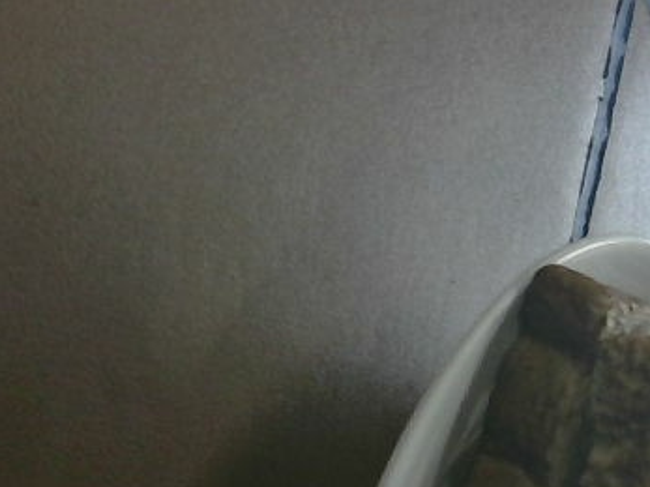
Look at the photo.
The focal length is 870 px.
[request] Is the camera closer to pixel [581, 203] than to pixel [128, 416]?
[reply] no
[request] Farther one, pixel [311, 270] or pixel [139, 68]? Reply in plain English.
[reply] My answer is pixel [311, 270].
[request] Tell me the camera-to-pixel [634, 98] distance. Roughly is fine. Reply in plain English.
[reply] 254 mm, roughly.
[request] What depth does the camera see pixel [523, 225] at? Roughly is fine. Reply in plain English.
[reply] About 214 mm.
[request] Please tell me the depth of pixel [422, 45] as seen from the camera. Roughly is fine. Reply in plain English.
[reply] Depth: 183 mm.
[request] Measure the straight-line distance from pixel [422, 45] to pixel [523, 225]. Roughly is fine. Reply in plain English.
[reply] About 57 mm, straight-line.
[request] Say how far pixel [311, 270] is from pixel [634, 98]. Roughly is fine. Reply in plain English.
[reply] 140 mm or so.
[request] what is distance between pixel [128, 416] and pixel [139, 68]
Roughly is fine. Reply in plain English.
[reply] Somewhere around 53 mm.
